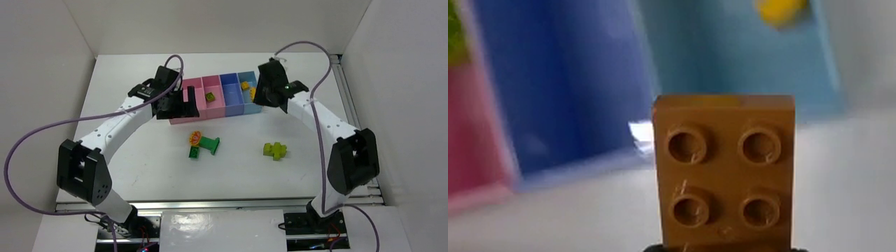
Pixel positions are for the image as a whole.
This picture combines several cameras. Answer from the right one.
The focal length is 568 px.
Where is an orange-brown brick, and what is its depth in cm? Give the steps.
Location: (725, 186)
Edge pixels: (660, 215), (791, 215)
Size in pixels = 791 − 660 = 131 px
Real size ≈ 3.1 cm
Depth = focal length × real size ÷ size in pixels = 568 × 3.1 ÷ 131 = 13.4 cm
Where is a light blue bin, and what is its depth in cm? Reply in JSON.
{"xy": [696, 8], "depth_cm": 29.1}
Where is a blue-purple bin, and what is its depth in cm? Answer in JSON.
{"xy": [543, 36], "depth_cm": 29.6}
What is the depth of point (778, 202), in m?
0.130
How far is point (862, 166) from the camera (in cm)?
28.6
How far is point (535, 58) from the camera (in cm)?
28.5
